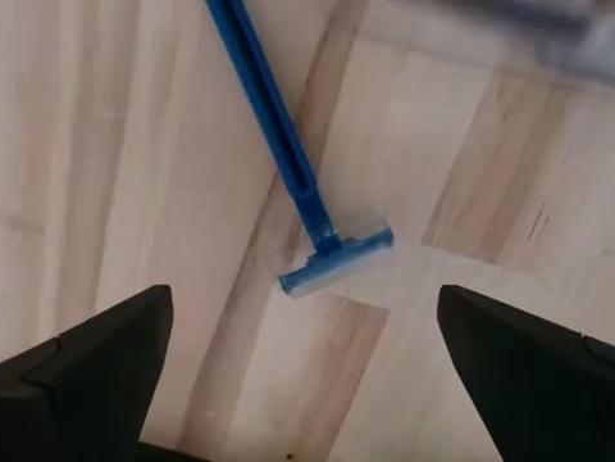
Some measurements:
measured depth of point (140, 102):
13.6 cm
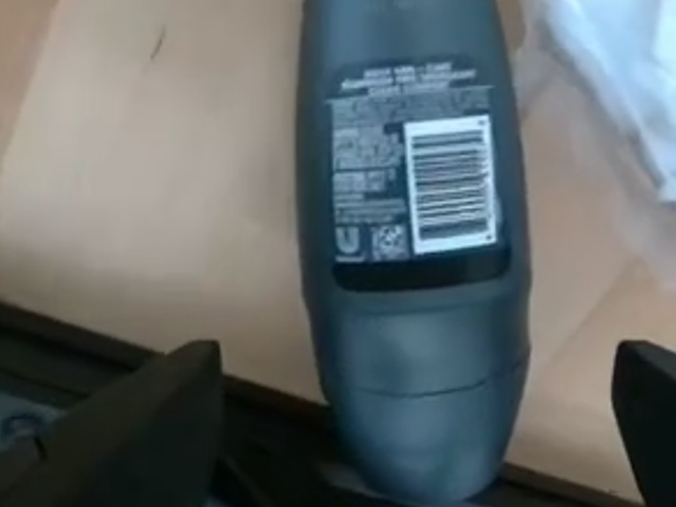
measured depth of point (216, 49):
14.5 cm
